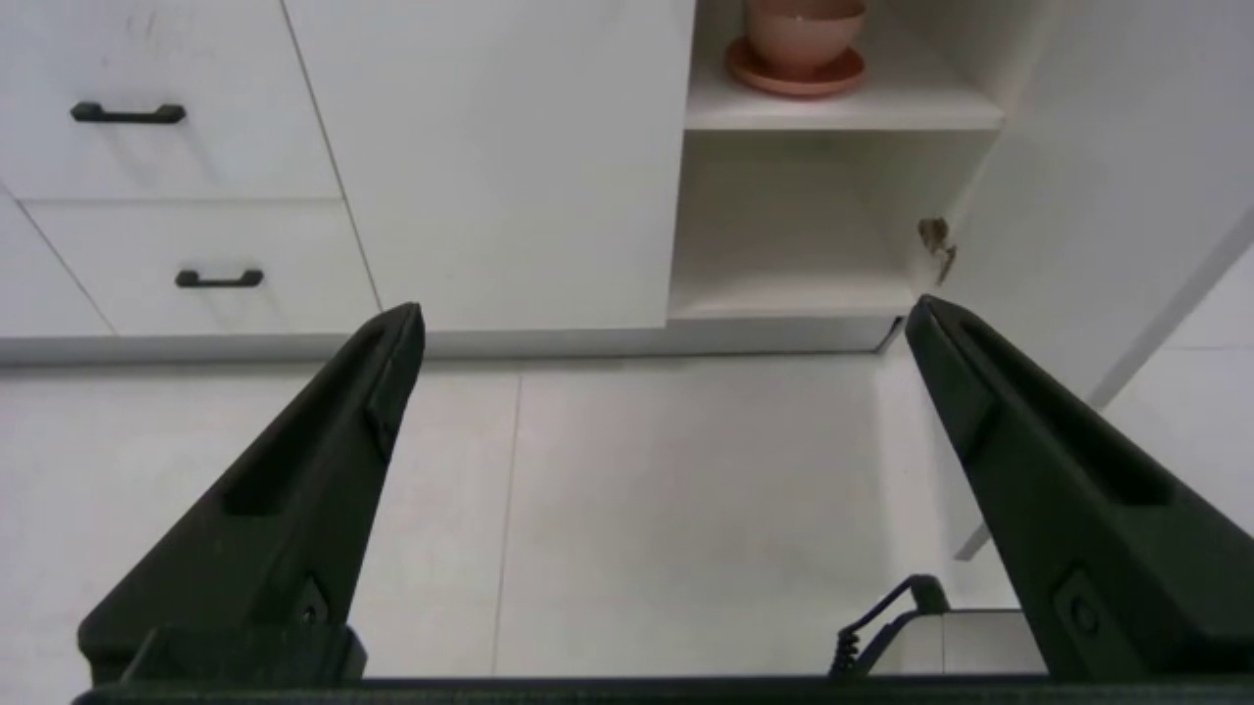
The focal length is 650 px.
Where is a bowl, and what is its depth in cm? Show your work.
Pixel: (804, 30)
Opposite edges: (749, 39), (853, 39)
Size in the image = 853 − 749 = 104 px
True size ≈ 12.0 cm
Distance = focal length × true size ÷ size in the image = 650 × 12.0 ÷ 104 = 75.0 cm
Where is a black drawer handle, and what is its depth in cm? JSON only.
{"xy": [89, 114], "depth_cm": 65.6}
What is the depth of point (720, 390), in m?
0.97
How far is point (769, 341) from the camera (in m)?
1.02
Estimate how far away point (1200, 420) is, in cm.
100.1
